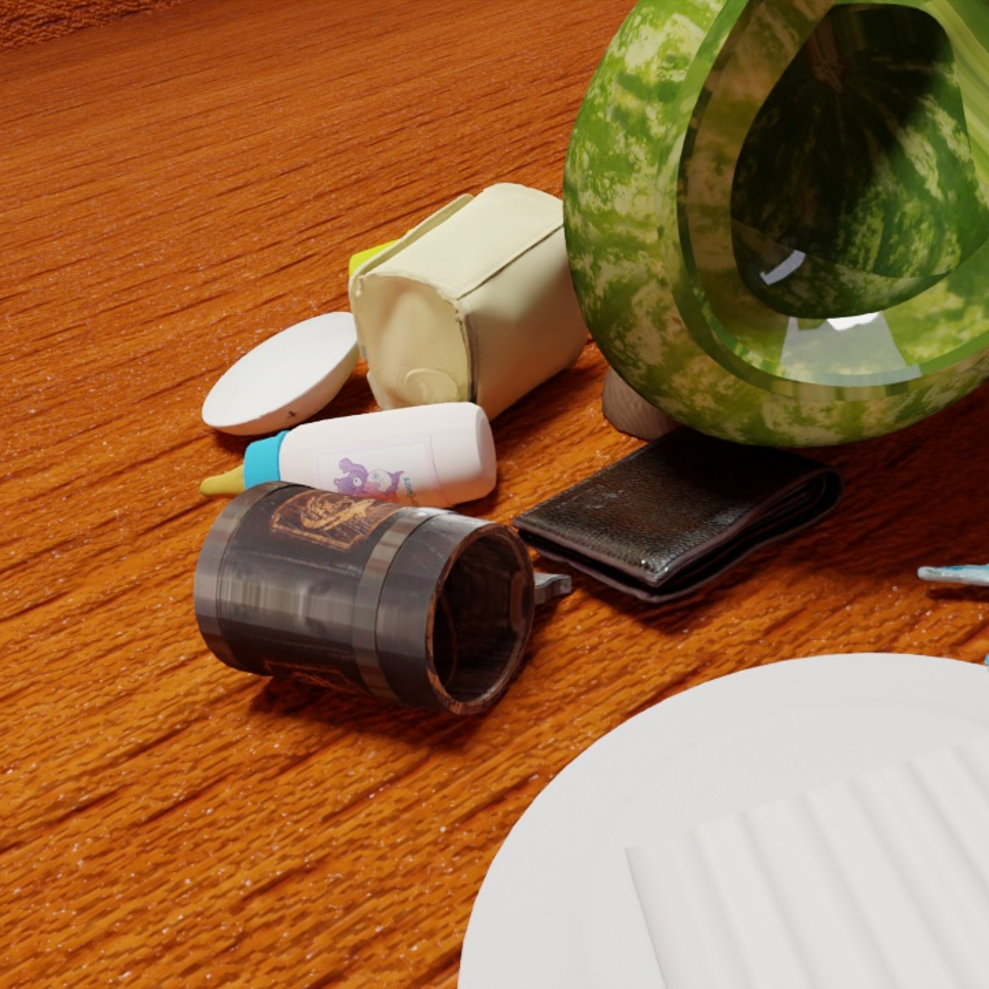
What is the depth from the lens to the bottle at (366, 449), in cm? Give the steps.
Opposite edges: (204, 480), (497, 480)
Real size parallel to the image plane ≈ 14.4 cm
Size in pixels = 497 − 204 = 293 px
Focal length ≈ 1260 px
Distance from the camera = focal length × real size / size in pixels = 1260 × 14.4 / 293 = 61.9 cm
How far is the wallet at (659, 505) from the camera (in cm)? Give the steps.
Opposite edges: (515, 525), (841, 477)
Real size parallel to the image plane ≈ 14.7 cm
Size in pixels = √((841 − 515)² + (525 − 477)²) = 330 px
Distance from the camera = focal length × real size / size in pixels = 1260 × 14.7 / 330 = 56.1 cm
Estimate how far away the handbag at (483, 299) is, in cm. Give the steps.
Opposite edges: (348, 299), (576, 299)
Real size parallel to the image plane ≈ 12.2 cm
Size in pixels = 576 − 348 = 228 px
Distance from the camera = focal length × real size / size in pixels = 1260 × 12.2 / 228 = 67.4 cm
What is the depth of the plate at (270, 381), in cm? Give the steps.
Opposite edges: (206, 424), (355, 325)
Real size parallel to the image plane ≈ 10.4 cm
Size in pixels = √((355 − 206)² + (424 − 325)²) = 179 px
Distance from the camera = focal length × real size / size in pixels = 1260 × 10.4 / 179 = 73.2 cm
